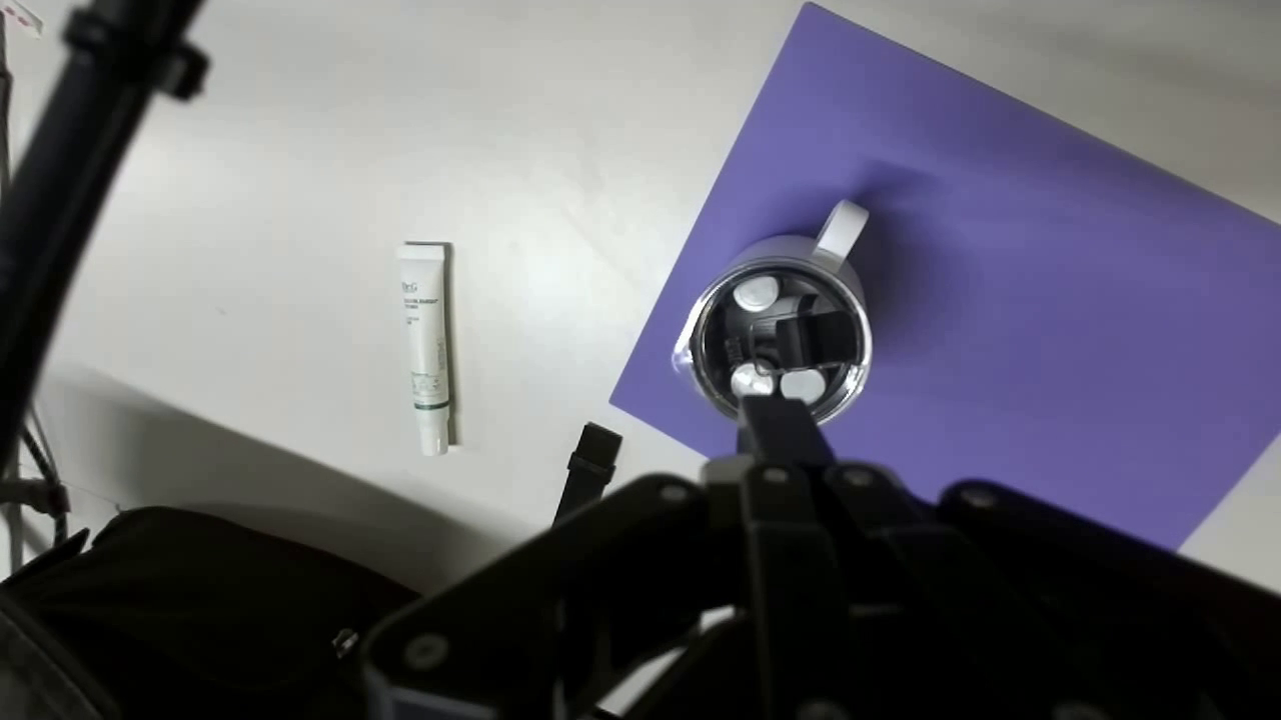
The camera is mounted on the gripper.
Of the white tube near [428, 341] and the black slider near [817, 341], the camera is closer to the black slider.
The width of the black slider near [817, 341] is 0.9 inches.
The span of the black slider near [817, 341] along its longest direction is 1.5 inches.
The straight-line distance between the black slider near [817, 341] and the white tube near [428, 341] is 10.4 inches.
